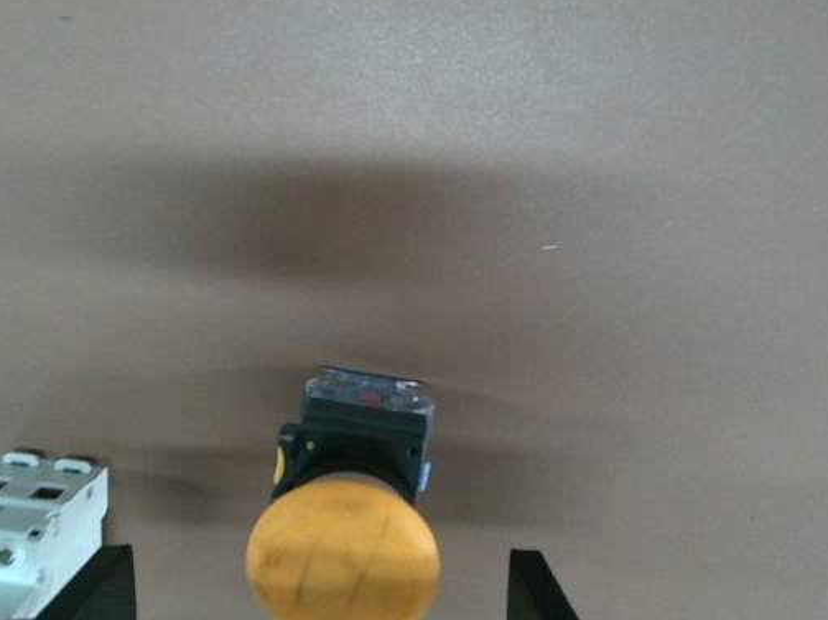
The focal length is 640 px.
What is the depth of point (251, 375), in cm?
19.7
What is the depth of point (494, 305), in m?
0.188
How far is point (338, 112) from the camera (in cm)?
17.5
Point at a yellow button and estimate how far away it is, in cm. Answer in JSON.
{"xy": [341, 561], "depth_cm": 12.4}
